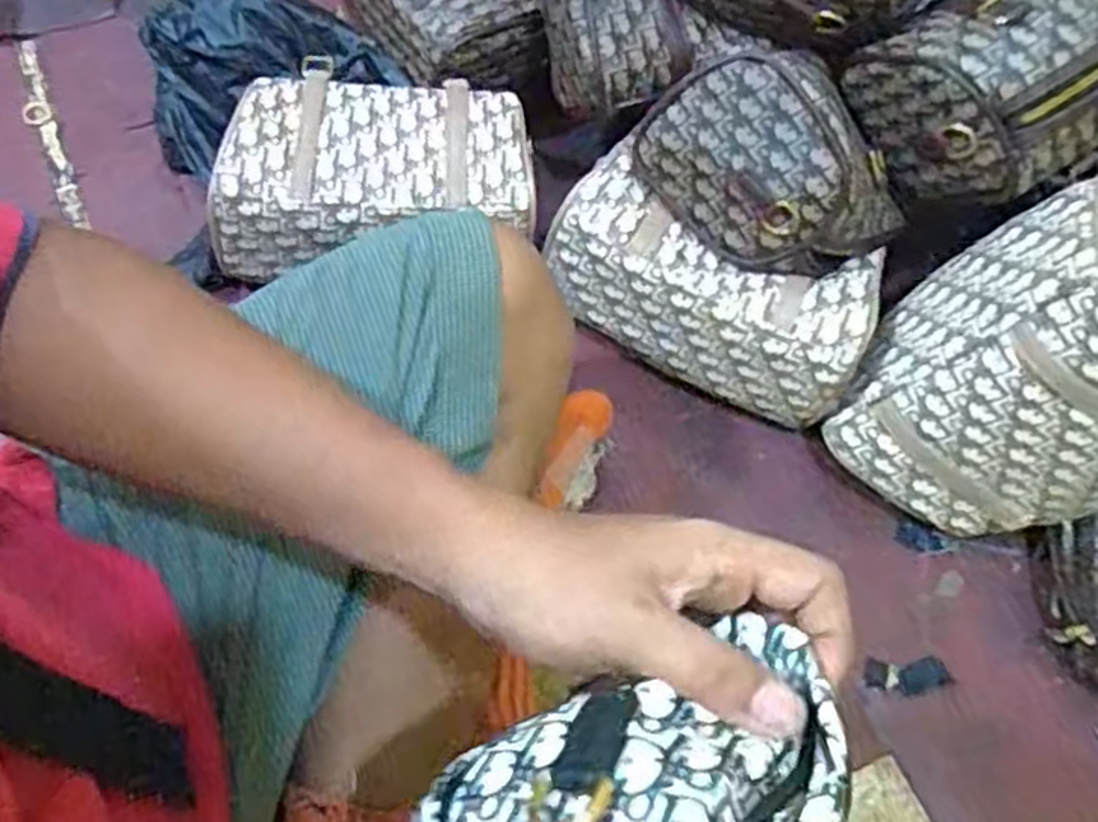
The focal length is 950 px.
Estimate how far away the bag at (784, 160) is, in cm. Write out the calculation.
Edges: (698, 64), (818, 273)
True span ≈ 16.0 cm
Apparent span = sqrt((818 - 698)^2 + (273 - 64)^2) = 241 px
Distance from the camera = focal length * true span / apparent span = 950 * 16.0 / 241 = 63.1 cm
